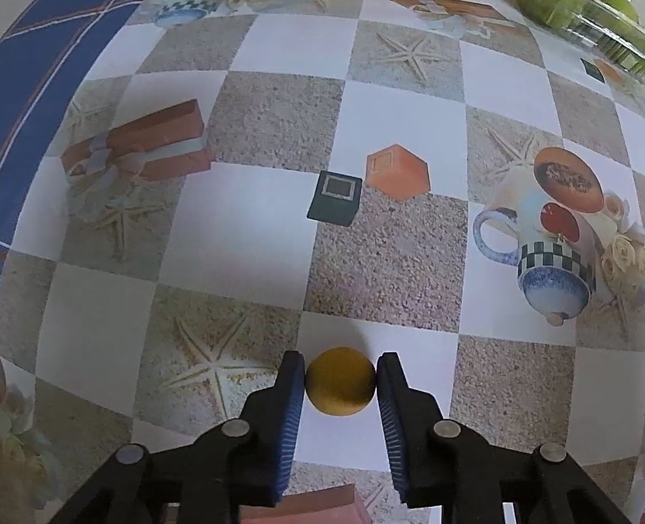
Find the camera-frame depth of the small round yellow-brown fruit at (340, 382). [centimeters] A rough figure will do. 11
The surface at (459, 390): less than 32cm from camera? Yes.
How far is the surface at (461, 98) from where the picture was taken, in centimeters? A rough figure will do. 17
